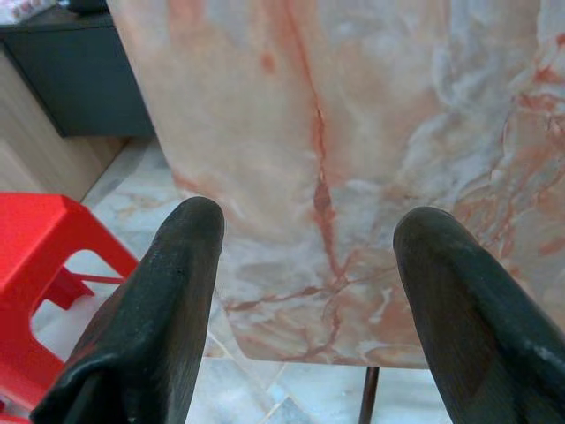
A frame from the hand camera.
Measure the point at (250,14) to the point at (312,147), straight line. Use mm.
Close to 105 millimeters.

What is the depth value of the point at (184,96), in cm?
It's about 26.7 centimeters away.

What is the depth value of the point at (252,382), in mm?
That's 767 millimeters.

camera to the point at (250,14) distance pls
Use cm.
Roughly 22.3 centimeters.

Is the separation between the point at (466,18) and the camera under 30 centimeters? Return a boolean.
True

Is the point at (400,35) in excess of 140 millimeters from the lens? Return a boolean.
True

